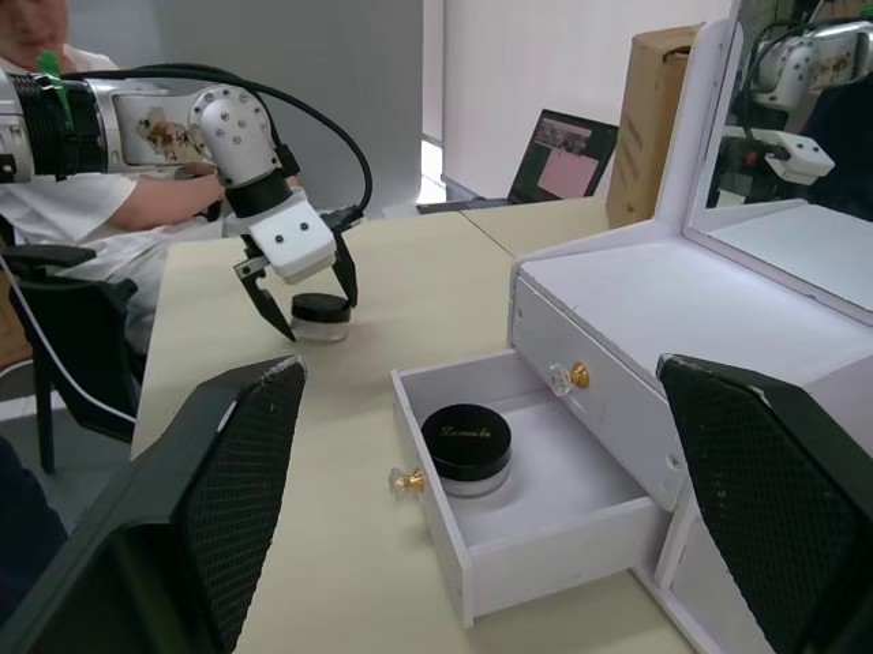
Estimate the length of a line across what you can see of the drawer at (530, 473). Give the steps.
Physical span ≈ 14.8 cm
Edges: (488, 356), (570, 586)
Apparent span = √((570 - 488)² + (586 - 356)²) = 244 px
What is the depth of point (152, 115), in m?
0.352
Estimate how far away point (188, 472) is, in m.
0.062
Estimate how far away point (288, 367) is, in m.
0.095
